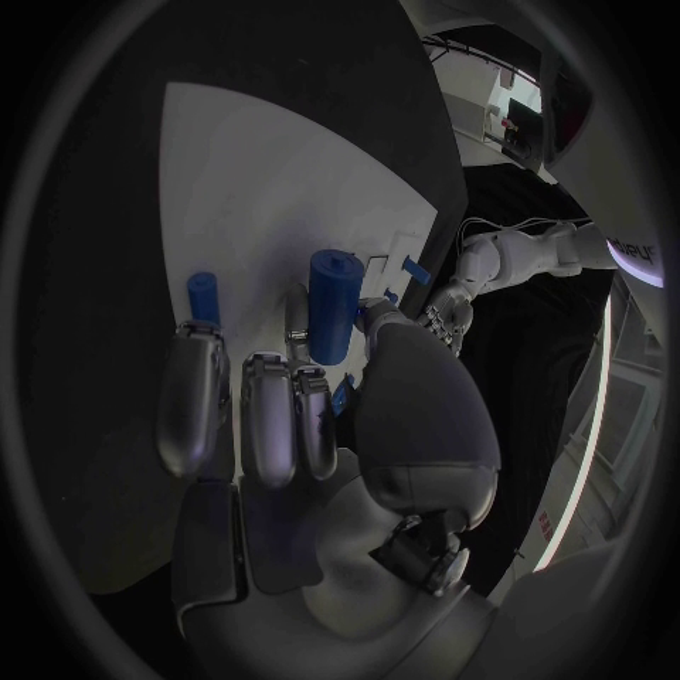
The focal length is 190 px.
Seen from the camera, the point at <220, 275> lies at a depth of 9 centimetres.
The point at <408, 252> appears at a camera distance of 28 centimetres.
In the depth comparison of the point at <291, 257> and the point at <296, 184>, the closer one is the point at <296, 184>.
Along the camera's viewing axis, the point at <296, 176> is 9 centimetres out.
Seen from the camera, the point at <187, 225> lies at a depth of 6 centimetres.
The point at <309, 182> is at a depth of 10 centimetres.
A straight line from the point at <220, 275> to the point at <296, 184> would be 6 centimetres long.
